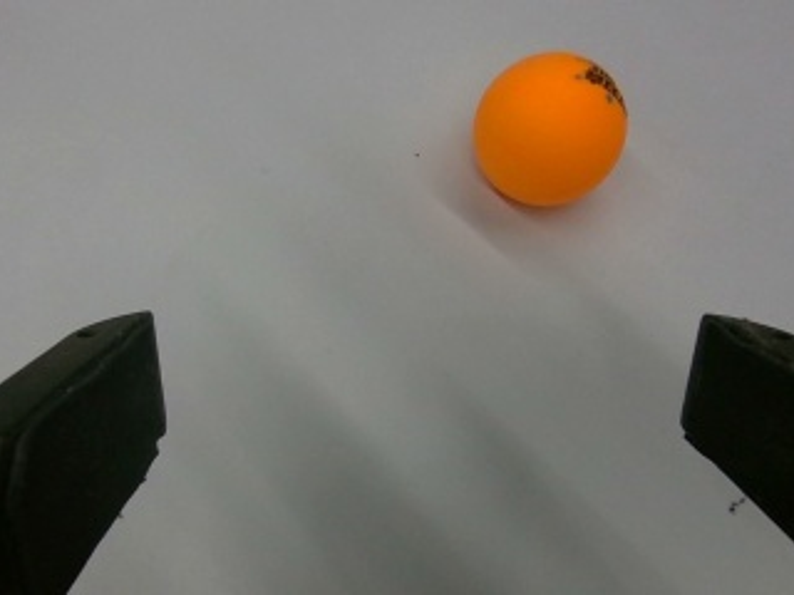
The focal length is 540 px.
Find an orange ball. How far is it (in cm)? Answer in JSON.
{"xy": [549, 125], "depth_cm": 12.9}
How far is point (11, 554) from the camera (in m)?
0.055
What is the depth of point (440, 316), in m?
0.143
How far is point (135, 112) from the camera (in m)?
0.166
